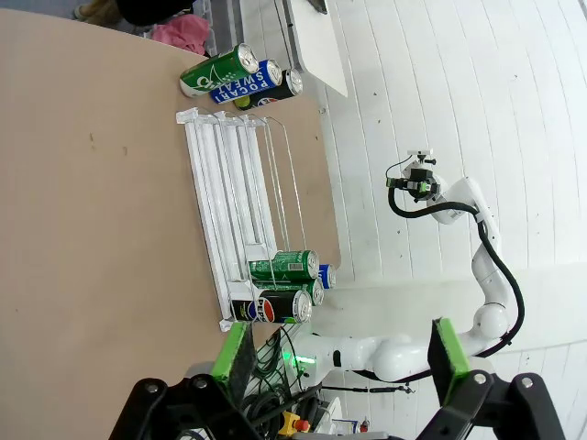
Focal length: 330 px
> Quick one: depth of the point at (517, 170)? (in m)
1.527 meters
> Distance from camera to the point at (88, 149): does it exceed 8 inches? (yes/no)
yes
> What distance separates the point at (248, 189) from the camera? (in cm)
66.4 centimeters
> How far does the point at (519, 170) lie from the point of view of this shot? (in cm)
152.2 centimeters
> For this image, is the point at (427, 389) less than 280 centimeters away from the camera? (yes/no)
yes
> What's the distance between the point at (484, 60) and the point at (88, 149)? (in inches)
75.8 inches
